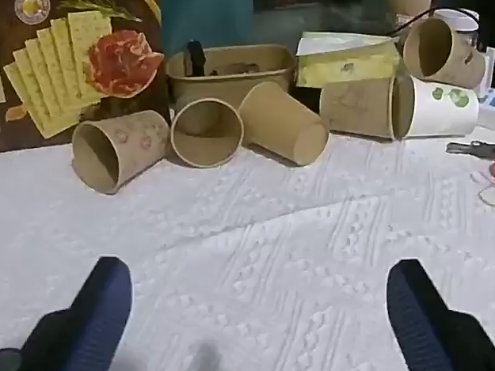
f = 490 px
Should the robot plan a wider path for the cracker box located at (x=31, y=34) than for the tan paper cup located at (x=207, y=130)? yes
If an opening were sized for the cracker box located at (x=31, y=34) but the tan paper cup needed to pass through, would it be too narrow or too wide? too wide
